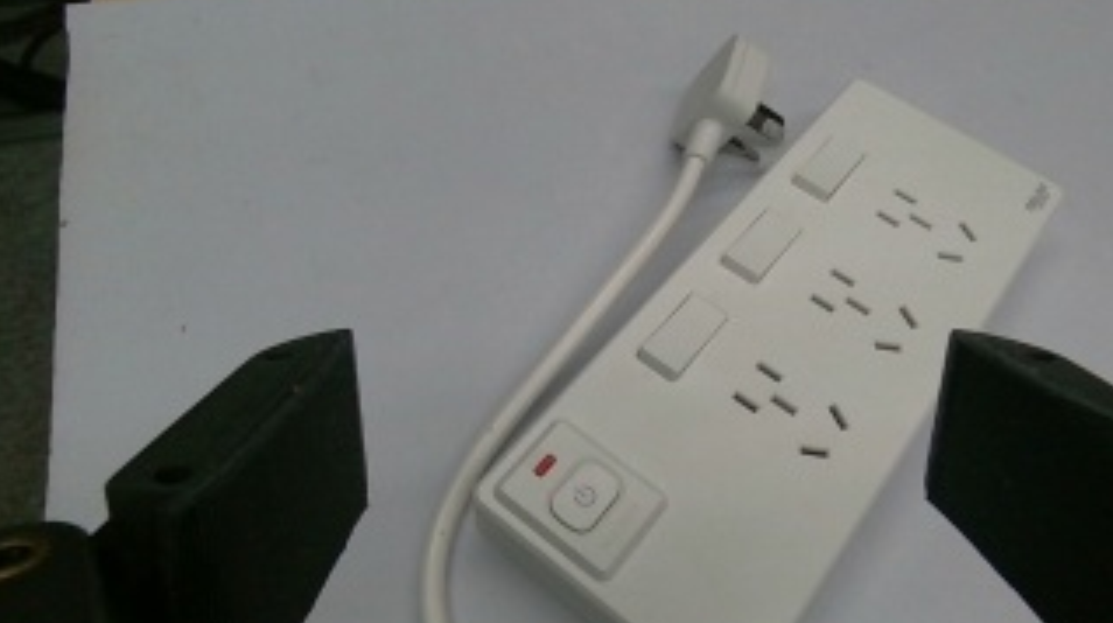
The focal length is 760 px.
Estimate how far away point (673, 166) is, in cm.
29.0
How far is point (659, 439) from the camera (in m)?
0.210
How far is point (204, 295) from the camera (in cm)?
25.2
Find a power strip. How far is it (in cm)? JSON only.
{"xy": [803, 383], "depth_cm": 22.0}
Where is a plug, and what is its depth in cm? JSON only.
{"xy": [733, 96], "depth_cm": 26.4}
